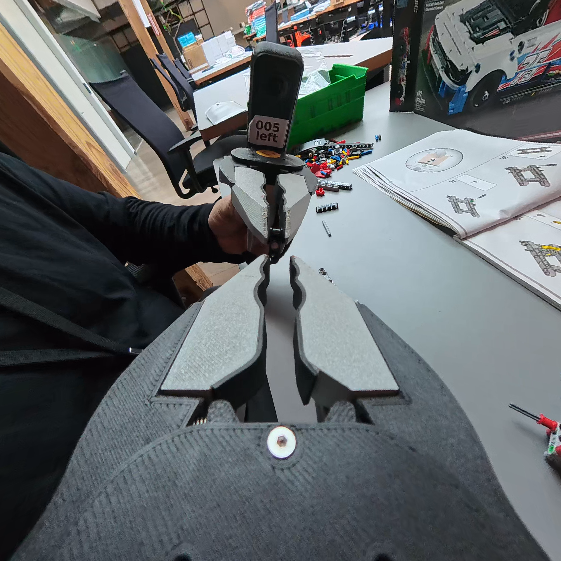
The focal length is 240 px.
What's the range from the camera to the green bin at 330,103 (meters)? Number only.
0.581
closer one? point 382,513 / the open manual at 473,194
point 382,513
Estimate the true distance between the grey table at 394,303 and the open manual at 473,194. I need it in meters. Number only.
0.210
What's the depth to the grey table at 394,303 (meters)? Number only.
0.267
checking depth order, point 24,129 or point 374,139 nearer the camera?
point 374,139
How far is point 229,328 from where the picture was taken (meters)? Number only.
0.083
